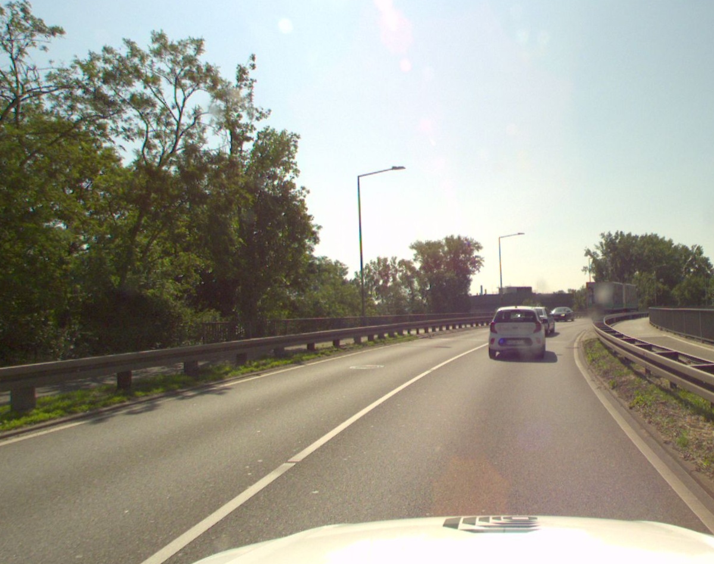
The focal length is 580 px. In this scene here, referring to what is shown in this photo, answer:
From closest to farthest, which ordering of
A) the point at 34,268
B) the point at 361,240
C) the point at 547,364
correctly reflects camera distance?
the point at 547,364 < the point at 34,268 < the point at 361,240

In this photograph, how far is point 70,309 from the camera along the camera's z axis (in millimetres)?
17585

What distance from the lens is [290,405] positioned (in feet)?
29.7

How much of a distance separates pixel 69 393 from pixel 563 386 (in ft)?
26.9

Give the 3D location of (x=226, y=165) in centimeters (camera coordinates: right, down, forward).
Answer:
(-333, -312, 1699)

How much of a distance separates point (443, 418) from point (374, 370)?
594cm

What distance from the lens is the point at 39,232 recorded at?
15133 mm

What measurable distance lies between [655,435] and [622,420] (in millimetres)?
1021

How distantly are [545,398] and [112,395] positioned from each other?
6812 millimetres

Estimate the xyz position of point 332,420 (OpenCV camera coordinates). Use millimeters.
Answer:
(-253, 1783, 7745)

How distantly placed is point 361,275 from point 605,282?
29.3 m

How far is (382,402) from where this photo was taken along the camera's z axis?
885cm

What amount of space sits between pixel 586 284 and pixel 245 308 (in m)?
38.1

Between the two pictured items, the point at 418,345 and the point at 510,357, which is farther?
the point at 418,345

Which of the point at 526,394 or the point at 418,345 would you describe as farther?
the point at 418,345

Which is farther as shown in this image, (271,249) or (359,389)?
(271,249)

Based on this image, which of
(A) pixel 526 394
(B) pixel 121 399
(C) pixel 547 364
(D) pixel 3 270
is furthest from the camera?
(D) pixel 3 270

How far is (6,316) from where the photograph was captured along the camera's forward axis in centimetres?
1557

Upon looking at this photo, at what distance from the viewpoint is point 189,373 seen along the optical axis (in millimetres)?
12958

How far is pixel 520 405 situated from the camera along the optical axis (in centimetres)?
816

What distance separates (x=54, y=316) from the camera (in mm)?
17498

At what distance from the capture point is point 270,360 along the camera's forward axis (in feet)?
50.7

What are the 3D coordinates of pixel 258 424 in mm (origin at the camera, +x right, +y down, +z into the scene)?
(-1162, 1783, 7715)
